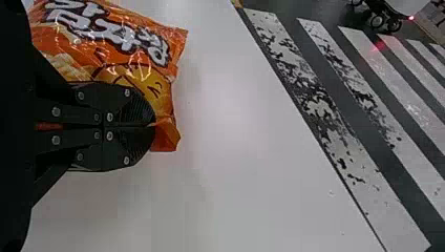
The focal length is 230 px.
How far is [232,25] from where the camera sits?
462 millimetres

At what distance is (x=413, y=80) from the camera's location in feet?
9.519

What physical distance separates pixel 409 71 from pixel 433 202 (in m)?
2.093

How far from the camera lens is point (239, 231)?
0.794 ft

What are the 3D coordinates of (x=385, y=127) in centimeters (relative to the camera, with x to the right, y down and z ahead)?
(140.0, 2.3, 198.3)

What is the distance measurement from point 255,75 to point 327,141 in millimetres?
1347

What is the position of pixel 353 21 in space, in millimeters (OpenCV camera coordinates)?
(1822, -1485, 3241)

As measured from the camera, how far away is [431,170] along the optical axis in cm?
189.5

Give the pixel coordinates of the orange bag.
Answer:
(152,86)

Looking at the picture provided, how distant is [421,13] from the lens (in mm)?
4819

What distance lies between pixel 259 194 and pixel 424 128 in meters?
2.792

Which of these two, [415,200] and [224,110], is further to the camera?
[415,200]

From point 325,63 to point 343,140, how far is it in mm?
898

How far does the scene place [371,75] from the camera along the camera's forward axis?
8.150 feet

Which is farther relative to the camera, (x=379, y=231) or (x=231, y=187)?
(x=379, y=231)

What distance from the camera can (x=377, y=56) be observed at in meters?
2.861

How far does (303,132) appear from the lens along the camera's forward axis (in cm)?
36.7

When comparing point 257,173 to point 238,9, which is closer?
point 257,173
